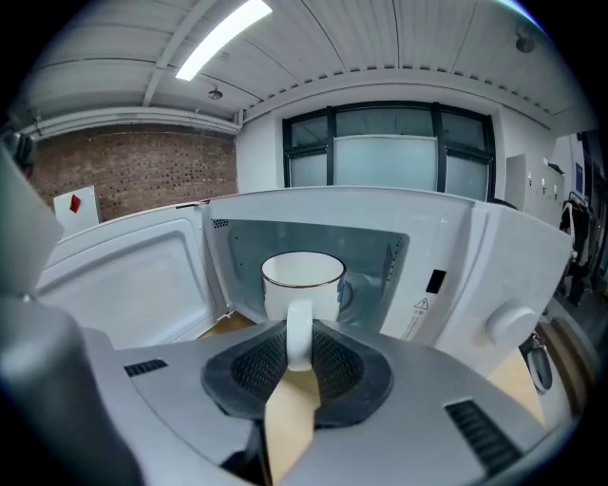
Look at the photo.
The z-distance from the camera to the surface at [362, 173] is 6.8 feet.
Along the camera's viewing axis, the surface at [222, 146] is 7.8 feet out.
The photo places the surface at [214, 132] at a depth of 7.0 feet.
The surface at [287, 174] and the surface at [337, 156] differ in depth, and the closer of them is the surface at [337, 156].
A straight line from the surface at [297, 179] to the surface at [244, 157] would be 4.2 feet long.
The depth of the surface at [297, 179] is 8.6 feet.
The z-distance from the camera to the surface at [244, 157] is 8.6 feet.
